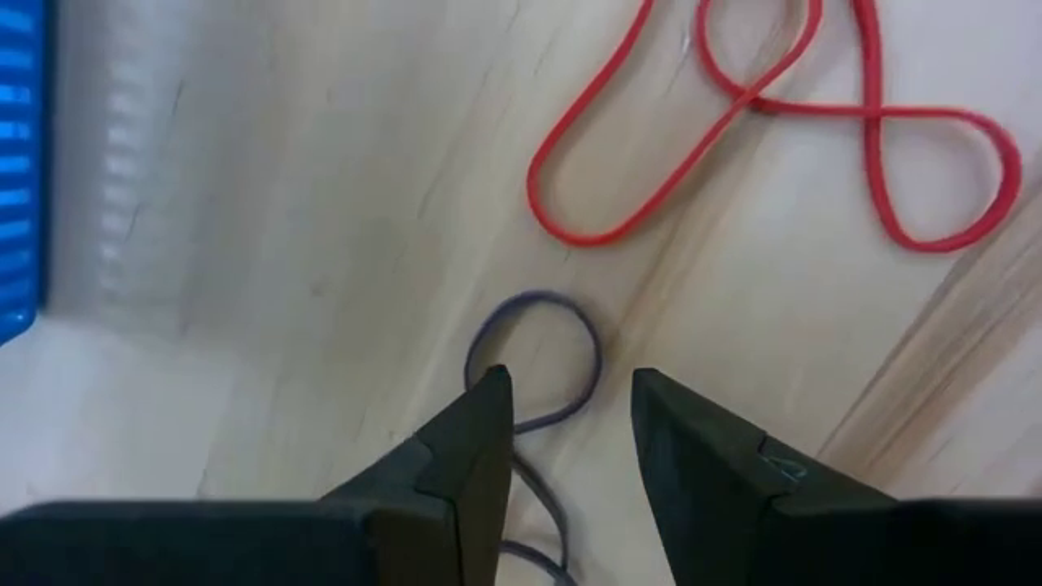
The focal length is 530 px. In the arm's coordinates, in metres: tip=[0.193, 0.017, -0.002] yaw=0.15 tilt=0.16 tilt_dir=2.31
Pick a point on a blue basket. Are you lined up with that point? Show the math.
Blue basket: at (26, 230)
Spot straight below the gripper: (574, 370)
Offset right in the image ≈ -0.121 m
Offset up in the image ≈ 0.032 m
Image right, in the arm's axes = (cos(yaw), sin(yaw)) = (cos(0.15), sin(0.15)) = (0.989, 0.149)
Image up, in the arm's axes = (-sin(yaw), cos(yaw)) = (-0.149, 0.989)
Move = offset right × image right + offset up × image up = -0.121 × (0.989, 0.149) + 0.032 × (-0.149, 0.989) = (-0.124, 0.014) m
Goal = tip + move = (0.193, 0.017) + (-0.124, 0.014) = (0.069, 0.031) m
Length of the move = √((-0.124)² + 0.014²) = 0.125 m
Lined up (within 0.02 m)? 0.125 ≥ 0.02, so no
